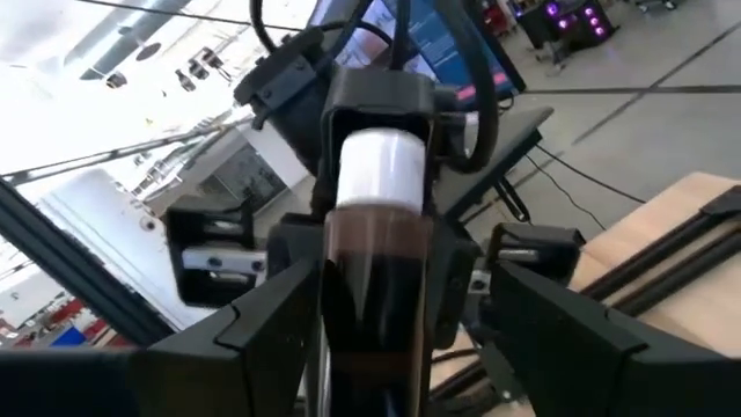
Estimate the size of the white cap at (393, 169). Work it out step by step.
Physical size ≈ 2.5 cm
Opposite edges: (341, 166), (424, 172)
Size in the image = sqrt((424 - 341)^2 + (172 - 166)^2) = 83 px
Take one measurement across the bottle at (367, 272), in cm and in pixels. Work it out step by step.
Physical size ≈ 2.7 cm
Opposite edges: (325, 271), (424, 274)
Size in the image = sqrt((424 - 325)^2 + (274 - 271)^2) = 99 px
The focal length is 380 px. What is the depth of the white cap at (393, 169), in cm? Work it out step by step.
Depth = focal length * physical size / size in the image = 380 * 2.5 / 83 = 11.4 cm
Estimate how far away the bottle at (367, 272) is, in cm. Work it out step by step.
Depth = focal length * physical size / size in the image = 380 * 2.7 / 99 = 10.4 cm
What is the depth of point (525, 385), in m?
0.087
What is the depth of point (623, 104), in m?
2.683
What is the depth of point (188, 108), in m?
3.911
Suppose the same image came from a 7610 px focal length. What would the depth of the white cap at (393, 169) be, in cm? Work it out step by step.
Depth = focal length * physical size / size in the image = 7610 * 2.5 / 83 = 229.2 cm
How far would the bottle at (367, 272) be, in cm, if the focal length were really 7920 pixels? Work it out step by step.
Depth = focal length * physical size / size in the image = 7920 * 2.7 / 99 = 216.0 cm
